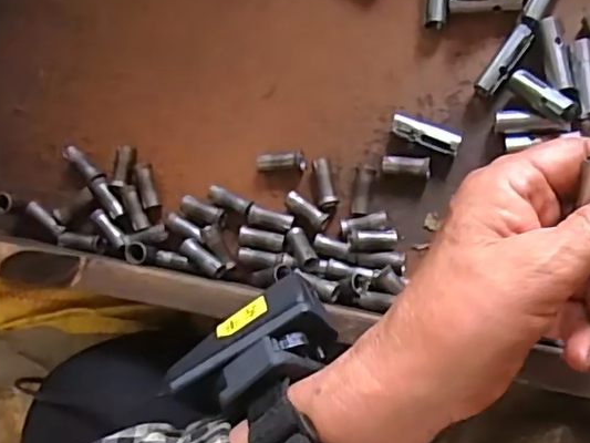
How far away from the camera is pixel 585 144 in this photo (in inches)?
9.25

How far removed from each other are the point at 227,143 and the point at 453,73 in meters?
0.13

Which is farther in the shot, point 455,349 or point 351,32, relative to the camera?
point 351,32

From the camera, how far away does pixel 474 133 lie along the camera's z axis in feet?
1.09

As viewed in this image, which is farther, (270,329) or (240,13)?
(240,13)

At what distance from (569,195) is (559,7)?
0.14m

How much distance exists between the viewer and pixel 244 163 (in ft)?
1.20

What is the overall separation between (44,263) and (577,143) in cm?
23.8

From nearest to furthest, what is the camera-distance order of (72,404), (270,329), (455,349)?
(455,349), (270,329), (72,404)

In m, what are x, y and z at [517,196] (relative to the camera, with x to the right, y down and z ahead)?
(0.080, -0.009, 0.225)

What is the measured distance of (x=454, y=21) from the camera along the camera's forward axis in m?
0.34

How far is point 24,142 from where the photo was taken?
400mm

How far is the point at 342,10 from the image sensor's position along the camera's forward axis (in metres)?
0.36

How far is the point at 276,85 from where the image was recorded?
14.55 inches

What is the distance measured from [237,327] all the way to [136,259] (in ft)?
0.34

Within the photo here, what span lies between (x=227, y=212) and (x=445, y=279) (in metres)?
0.17

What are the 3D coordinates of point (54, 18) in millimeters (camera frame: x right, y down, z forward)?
(-138, -116, 405)

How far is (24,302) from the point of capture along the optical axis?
39.3 centimetres

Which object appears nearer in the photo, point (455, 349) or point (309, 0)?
point (455, 349)

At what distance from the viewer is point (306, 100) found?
14.26 inches

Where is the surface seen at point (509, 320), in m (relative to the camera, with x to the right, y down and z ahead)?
(0.071, 0.033, 0.201)

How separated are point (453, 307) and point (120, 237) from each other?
0.22 m

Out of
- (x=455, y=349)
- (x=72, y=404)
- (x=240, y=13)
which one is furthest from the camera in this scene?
(x=240, y=13)
